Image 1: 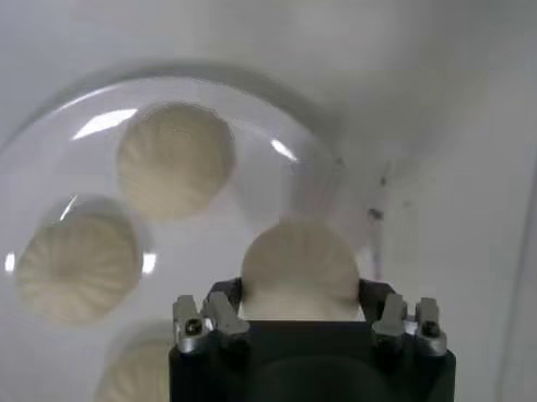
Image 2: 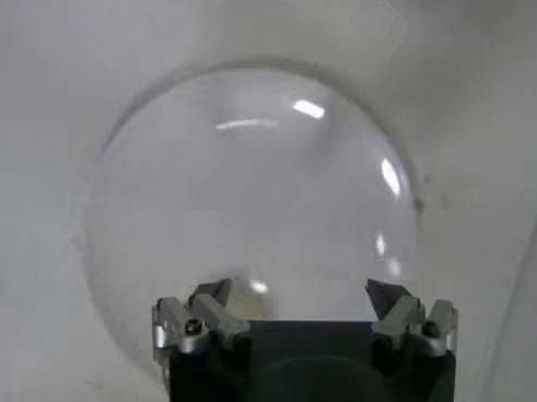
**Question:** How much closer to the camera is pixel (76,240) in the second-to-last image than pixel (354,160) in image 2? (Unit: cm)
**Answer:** 4.8

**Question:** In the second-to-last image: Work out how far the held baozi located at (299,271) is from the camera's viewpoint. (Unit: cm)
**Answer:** 21.7

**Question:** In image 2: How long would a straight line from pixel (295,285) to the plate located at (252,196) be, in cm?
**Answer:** 10.3

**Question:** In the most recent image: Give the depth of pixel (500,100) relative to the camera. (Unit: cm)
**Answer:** 38.5

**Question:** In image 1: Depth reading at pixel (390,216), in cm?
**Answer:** 33.9

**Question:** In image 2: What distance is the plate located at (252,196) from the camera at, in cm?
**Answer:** 35.5

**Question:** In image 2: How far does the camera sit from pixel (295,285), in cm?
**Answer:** 36.9

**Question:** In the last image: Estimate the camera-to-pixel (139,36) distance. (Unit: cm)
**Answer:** 33.5

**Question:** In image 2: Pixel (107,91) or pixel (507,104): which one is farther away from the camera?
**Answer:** pixel (507,104)

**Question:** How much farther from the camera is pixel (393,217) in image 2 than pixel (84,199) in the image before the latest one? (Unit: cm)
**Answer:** 6.0

